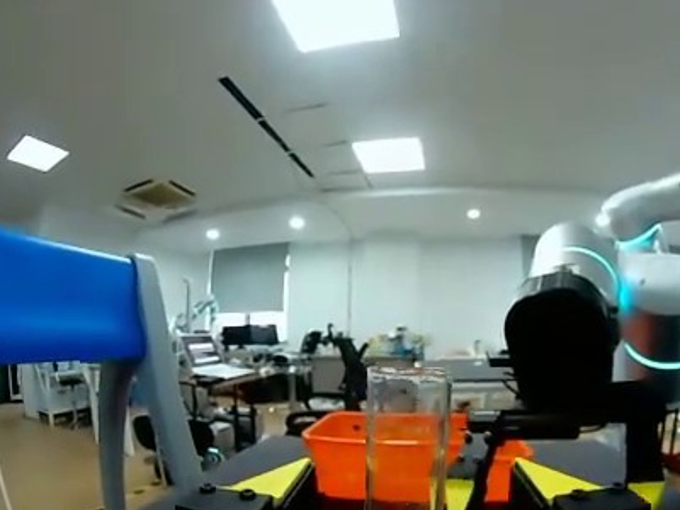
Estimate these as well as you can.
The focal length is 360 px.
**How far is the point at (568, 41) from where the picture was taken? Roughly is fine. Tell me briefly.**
1.6 m, roughly.

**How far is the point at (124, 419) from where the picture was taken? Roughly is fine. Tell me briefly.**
0.2 m, roughly.

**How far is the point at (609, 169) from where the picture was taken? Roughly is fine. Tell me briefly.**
2.8 m, roughly.

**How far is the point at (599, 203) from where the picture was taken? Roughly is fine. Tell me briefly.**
3.5 m, roughly.

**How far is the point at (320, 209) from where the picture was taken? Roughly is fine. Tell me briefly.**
4.5 m, roughly.

